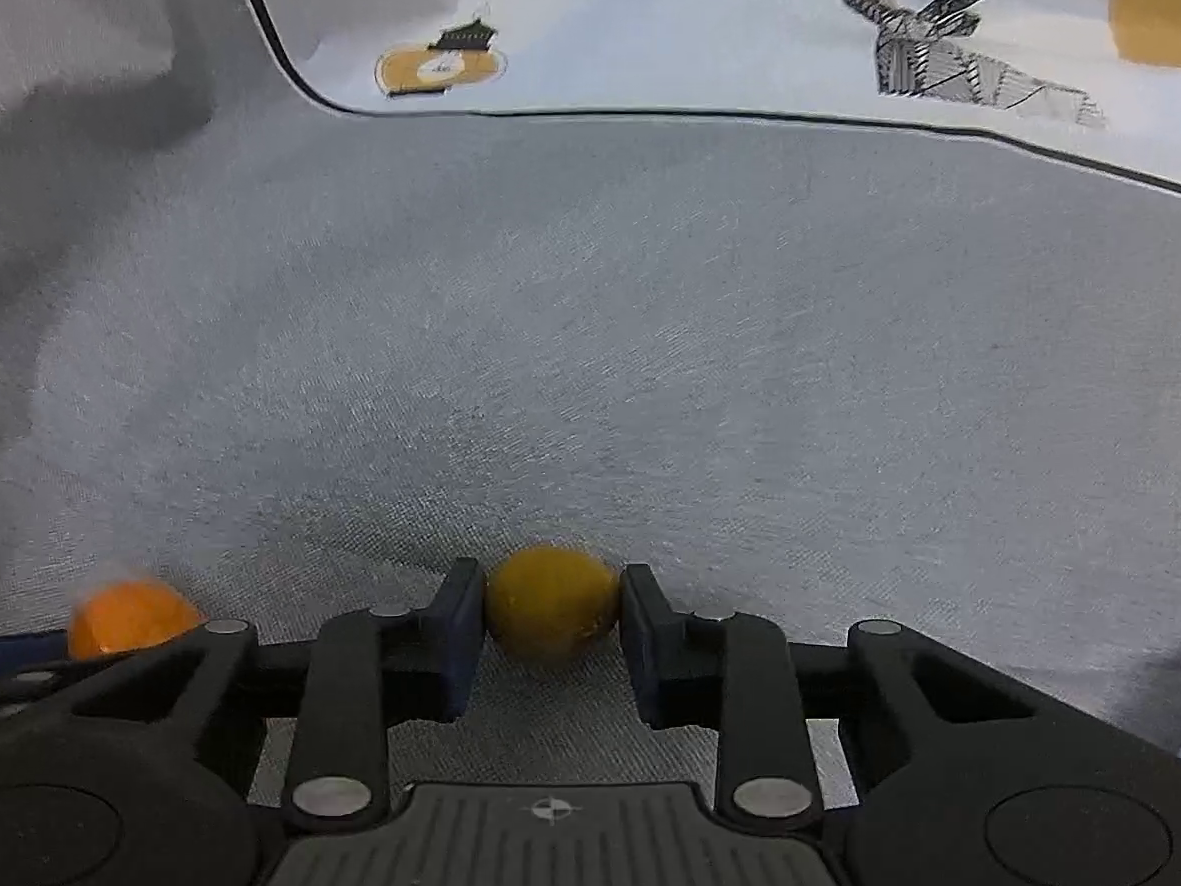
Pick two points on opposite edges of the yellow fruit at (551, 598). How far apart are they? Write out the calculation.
True size: about 2.2 cm
Opposite edges: (539, 663), (562, 547)
Size in pixels = sqrt((562 - 539)^2 + (663 - 547)^2) = 118 px
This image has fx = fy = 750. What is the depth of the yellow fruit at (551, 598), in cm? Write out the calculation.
Distance = focal length * true size / size in pixels = 750 * 2.2 / 118 = 14.0 cm
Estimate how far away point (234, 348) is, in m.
0.24
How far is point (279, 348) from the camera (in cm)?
24.2
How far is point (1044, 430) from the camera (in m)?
0.19
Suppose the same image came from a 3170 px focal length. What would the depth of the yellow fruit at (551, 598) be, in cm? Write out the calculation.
Distance = focal length * true size / size in pixels = 3170 * 2.2 / 118 = 59.1 cm
